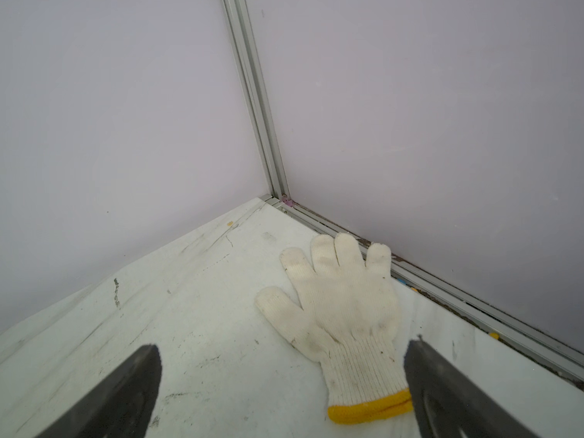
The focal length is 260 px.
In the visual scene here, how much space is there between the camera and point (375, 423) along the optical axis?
19.5 centimetres

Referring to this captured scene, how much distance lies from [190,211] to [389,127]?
36.8 centimetres

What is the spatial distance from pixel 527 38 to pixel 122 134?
47.5cm

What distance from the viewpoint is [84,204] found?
1.270 ft

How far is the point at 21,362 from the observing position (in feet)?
0.99

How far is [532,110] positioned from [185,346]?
14.37 inches

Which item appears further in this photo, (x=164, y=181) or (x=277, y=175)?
(x=277, y=175)

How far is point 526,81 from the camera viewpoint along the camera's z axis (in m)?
0.20

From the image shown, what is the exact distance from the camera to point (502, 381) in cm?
20.2

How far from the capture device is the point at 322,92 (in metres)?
0.36

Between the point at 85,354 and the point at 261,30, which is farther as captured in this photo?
the point at 261,30

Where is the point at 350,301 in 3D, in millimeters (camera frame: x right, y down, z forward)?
(59, 79, 275)

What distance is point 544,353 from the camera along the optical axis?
23.7 centimetres

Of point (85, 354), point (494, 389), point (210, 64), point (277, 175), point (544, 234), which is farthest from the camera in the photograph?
point (277, 175)

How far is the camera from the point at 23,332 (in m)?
0.34

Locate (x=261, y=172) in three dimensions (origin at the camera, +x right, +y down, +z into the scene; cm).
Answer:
(-6.7, -9.6, 55.8)

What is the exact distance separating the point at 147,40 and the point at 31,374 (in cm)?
43.0

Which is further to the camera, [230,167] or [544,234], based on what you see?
[230,167]

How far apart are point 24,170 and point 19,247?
0.350 ft

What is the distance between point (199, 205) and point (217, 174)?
0.07 meters

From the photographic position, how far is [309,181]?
19.18 inches

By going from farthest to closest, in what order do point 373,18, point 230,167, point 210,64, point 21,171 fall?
point 230,167 → point 210,64 → point 21,171 → point 373,18

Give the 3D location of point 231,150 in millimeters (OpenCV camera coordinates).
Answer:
(-120, -127, 502)
